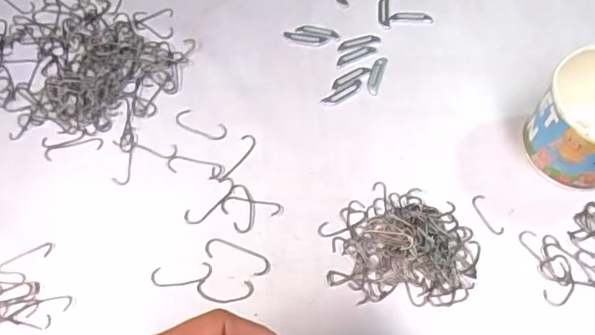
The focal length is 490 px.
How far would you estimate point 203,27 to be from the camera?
1.493ft

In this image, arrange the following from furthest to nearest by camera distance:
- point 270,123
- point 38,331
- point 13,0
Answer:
point 13,0 → point 270,123 → point 38,331

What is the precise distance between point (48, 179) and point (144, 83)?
111 mm

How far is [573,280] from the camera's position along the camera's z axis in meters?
0.358

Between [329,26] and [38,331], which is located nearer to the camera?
[38,331]

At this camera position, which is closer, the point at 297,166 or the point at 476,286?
the point at 476,286

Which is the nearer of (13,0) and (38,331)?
(38,331)

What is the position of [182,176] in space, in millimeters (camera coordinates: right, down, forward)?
(-91, 7, 390)

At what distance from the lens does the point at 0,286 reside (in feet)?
1.129

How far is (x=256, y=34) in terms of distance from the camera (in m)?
0.455

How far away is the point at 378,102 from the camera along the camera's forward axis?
1.391 ft

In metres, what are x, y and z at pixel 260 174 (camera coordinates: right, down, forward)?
(-0.029, 0.006, 0.391)

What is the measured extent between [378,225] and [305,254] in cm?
6.0

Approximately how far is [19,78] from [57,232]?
0.153m

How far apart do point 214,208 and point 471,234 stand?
19.5 centimetres

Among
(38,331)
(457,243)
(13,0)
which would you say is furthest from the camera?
(13,0)

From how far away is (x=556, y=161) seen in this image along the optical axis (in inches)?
14.72

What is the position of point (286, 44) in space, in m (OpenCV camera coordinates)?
(-0.010, -0.113, 0.451)

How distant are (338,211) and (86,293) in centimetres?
19.0

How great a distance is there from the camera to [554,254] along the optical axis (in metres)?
0.365

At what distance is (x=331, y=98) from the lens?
42.6 cm

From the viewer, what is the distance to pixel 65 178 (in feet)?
1.256

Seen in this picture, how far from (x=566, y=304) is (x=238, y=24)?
0.354 metres
